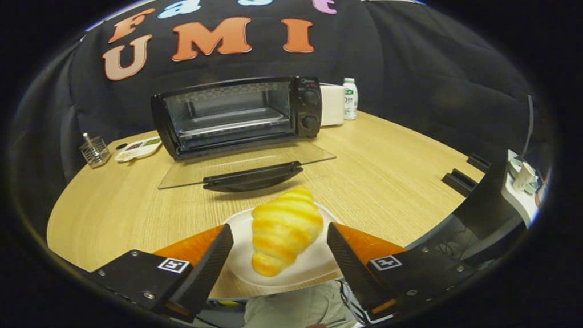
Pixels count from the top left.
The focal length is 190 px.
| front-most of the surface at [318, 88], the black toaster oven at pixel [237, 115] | surface at [318, 88] |
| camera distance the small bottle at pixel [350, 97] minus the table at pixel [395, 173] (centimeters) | 24.7 |
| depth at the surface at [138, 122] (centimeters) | 72.6 |
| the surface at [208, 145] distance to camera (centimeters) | 37.0 |
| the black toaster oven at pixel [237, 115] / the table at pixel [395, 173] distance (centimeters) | 40.5 |
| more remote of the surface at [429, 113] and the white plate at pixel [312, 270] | surface at [429, 113] |
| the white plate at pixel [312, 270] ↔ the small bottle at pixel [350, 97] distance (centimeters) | 59.4 |
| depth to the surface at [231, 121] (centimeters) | 40.0 |
